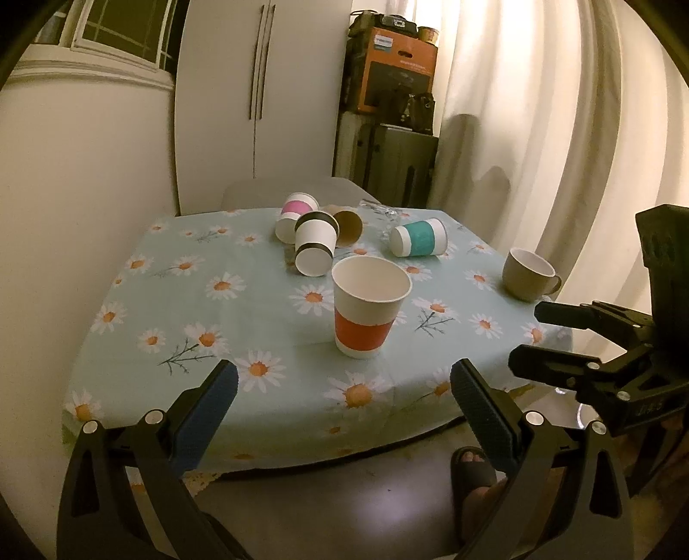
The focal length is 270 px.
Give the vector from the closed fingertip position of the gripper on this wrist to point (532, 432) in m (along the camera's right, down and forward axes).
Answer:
(0.057, 0.009, -0.074)

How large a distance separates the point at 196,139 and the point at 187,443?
1694mm

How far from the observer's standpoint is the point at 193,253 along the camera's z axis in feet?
1.34

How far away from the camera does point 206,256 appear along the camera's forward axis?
405 mm

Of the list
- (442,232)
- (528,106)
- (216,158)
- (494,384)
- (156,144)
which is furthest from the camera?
(216,158)

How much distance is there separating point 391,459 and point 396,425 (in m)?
0.35

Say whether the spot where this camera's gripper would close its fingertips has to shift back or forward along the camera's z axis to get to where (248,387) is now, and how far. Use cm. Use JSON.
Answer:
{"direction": "forward", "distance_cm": 10.0}

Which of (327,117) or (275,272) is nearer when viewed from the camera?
(275,272)

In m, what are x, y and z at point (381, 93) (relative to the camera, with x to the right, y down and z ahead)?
(0.187, -1.021, 1.111)

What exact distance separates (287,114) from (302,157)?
29.9 cm

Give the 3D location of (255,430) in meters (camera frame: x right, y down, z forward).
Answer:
(-0.084, 0.133, 0.213)

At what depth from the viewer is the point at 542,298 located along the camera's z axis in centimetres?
41.8

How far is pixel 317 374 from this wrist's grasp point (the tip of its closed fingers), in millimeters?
136

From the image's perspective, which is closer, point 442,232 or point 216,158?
point 442,232

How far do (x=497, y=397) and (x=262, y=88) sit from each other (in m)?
1.69

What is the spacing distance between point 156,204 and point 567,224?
1.81 m

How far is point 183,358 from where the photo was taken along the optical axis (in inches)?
9.49

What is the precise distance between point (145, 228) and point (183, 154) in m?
0.58

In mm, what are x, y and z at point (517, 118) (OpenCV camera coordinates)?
(724, -717, 772)

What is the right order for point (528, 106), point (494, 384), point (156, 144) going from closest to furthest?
point (494, 384) < point (528, 106) < point (156, 144)

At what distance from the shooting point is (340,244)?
47.2cm

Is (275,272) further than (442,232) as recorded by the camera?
No

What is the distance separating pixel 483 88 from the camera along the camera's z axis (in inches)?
31.86

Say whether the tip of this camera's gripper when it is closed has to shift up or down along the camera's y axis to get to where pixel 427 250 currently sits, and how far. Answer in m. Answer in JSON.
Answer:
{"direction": "up", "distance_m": 0.102}

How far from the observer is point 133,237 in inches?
33.47

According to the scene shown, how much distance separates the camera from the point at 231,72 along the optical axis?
103.1 centimetres

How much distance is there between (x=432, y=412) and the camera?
30.1 centimetres
